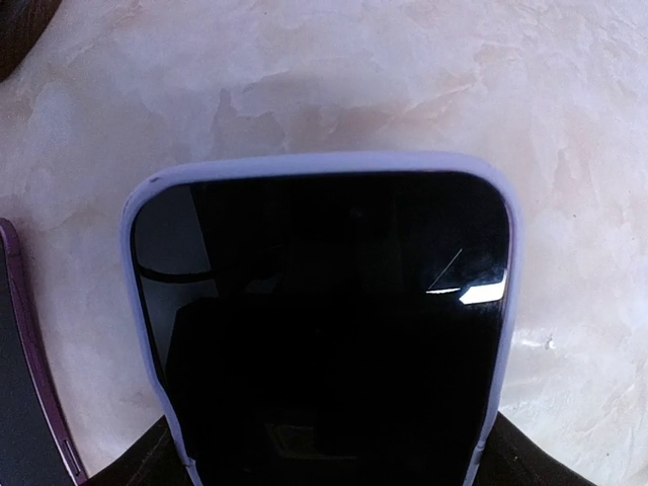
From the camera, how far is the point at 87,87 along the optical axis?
97mm

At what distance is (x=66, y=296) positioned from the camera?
0.101 metres

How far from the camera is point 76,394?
102 millimetres

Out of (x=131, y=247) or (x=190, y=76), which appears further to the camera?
(x=190, y=76)

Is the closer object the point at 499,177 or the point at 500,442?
the point at 500,442

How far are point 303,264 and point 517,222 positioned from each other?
0.073 meters

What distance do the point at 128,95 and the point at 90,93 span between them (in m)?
0.017

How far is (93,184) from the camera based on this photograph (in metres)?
0.099

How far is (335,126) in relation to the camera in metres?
0.099

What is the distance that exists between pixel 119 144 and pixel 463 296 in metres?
0.106

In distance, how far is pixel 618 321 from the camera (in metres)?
0.103

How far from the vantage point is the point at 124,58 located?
3.82 inches

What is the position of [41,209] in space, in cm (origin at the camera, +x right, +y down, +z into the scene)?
(-10.1, -1.2, 9.9)

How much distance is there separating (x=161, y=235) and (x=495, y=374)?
7.1 centimetres

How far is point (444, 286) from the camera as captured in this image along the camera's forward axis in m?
0.061

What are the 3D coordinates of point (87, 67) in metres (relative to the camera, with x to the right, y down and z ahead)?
(-0.084, -0.063, 0.097)

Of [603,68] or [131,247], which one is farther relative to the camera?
[603,68]

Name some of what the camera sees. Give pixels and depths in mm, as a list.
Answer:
- white-cased phone (324, 324): 64 mm
